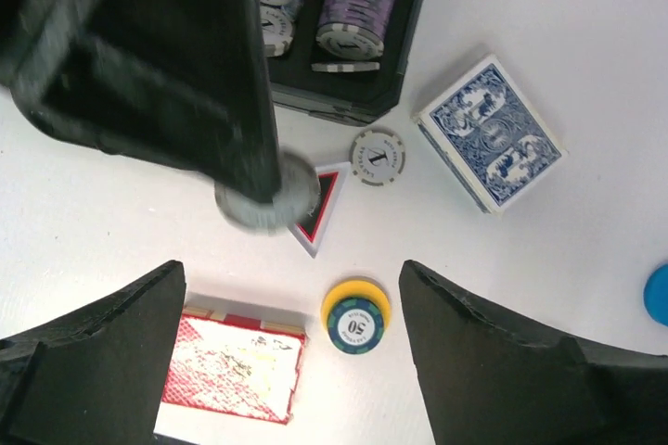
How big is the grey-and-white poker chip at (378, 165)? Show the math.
Actual size ≈ 4.0 cm
Endpoints: (378, 129), (378, 185)
Size in pixels = 185 - 129 = 56 px
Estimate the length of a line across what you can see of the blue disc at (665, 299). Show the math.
Actual size ≈ 4.5 cm
Endpoints: (665, 265), (665, 324)
Size in pixels = 324 - 265 = 59 px
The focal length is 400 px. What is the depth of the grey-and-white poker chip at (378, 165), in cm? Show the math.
Distance from the camera = focal length · actual size / size in pixels = 400 · 4.0 / 56 = 28.6 cm
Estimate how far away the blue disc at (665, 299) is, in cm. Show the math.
Distance from the camera = focal length · actual size / size in pixels = 400 · 4.5 / 59 = 30.5 cm
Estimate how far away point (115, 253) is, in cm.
28.6
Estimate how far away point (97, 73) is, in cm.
10.2
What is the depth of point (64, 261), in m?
0.28
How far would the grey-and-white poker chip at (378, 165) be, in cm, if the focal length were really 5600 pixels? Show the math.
Distance from the camera = focal length · actual size / size in pixels = 5600 · 4.0 / 56 = 400.0 cm
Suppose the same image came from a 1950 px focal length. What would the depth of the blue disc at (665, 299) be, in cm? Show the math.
Distance from the camera = focal length · actual size / size in pixels = 1950 · 4.5 / 59 = 148.7 cm
